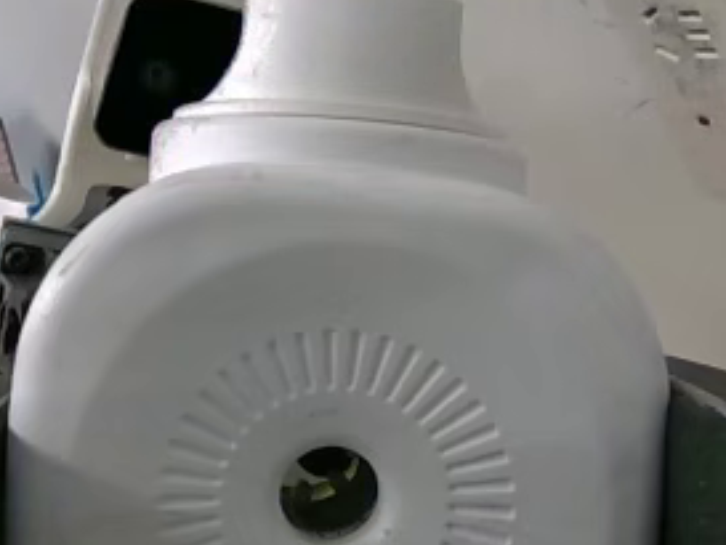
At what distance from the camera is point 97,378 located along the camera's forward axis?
8.3 cm

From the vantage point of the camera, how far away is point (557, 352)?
0.290ft

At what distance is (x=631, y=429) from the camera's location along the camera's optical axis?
0.091 m

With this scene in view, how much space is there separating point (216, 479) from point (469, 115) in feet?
0.134

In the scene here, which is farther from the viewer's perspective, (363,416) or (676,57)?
(676,57)

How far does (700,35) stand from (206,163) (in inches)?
9.83

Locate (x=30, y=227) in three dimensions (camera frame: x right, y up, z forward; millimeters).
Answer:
(-77, 10, 235)

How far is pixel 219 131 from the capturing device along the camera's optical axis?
0.093m

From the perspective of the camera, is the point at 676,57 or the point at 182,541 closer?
the point at 182,541

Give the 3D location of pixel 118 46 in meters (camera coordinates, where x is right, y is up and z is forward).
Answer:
(-0.056, 0.051, 0.233)

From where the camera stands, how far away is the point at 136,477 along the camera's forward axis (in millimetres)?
85

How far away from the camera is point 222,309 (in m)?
0.084

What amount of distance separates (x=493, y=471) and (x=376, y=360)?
14 mm

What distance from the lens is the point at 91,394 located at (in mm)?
83

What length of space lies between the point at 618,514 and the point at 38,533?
0.048 metres

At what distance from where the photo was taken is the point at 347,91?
9.4 centimetres

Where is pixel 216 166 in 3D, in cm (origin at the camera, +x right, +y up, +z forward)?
(-1.3, 0.9, 8.8)

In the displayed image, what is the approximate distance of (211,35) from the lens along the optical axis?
0.777 ft
